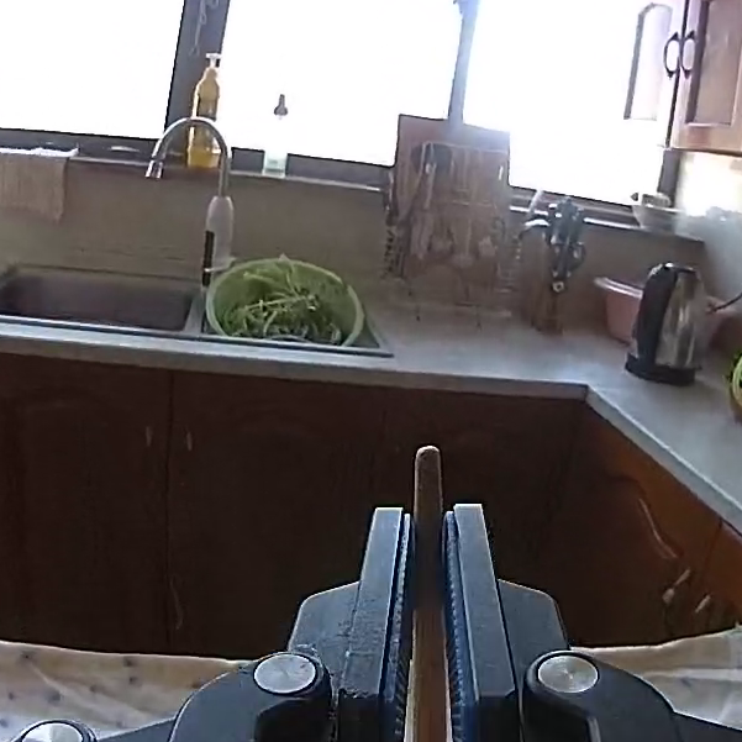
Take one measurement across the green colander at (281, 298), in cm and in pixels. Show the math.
True size ~ 30.2 cm
Edge pixels: (208, 294), (360, 304)
Size in the image = sqrt((360 - 208)**2 + (304 - 294)**2) = 152 px
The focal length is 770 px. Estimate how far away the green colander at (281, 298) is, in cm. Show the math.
Depth = focal length * true size / size in the image = 770 * 30.2 / 152 = 153.0 cm
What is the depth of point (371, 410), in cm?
128.7
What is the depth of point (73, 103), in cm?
172.7
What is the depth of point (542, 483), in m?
1.388
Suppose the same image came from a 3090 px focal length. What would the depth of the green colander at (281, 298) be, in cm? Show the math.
Depth = focal length * true size / size in the image = 3090 * 30.2 / 152 = 613.9 cm
